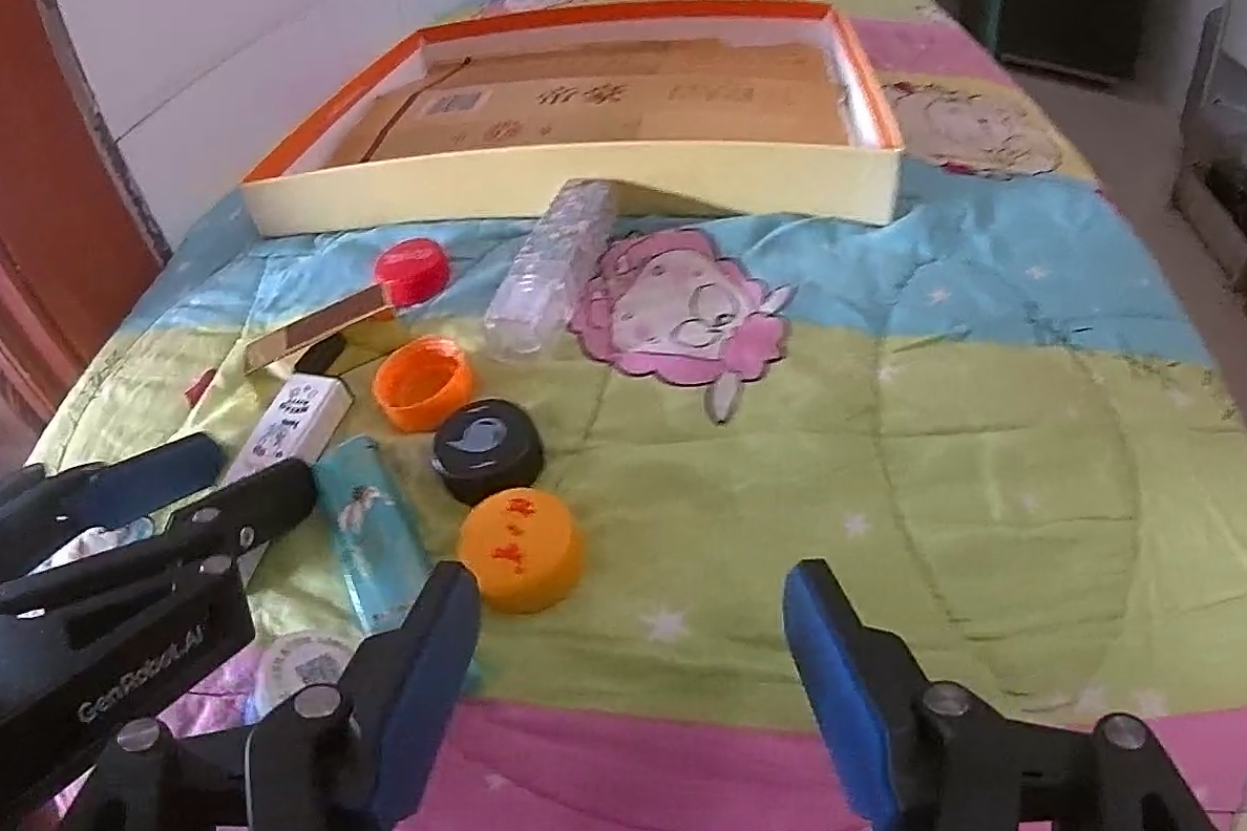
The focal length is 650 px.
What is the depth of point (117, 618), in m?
0.088
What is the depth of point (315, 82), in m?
0.412
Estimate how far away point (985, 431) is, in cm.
16.7
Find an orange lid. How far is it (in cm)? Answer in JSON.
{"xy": [522, 546], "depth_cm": 14.8}
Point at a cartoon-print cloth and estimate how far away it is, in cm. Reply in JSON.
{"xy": [970, 404], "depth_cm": 17.4}
